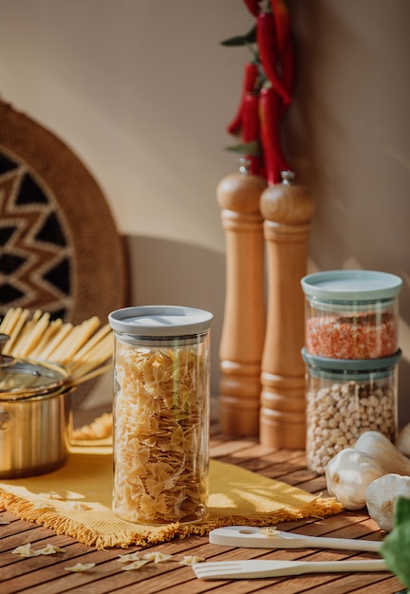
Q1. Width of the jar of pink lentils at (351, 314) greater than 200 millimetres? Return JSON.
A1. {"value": false}

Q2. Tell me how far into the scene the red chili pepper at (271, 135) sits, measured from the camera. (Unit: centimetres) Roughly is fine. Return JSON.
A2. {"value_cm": 182}

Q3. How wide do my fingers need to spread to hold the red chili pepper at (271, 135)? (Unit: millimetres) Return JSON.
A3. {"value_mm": 21}

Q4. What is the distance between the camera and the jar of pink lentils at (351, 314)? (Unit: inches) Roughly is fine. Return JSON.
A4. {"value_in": 66}

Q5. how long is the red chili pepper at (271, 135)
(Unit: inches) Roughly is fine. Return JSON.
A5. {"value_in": 4}

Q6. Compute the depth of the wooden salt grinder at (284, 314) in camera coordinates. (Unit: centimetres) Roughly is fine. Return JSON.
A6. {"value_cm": 179}

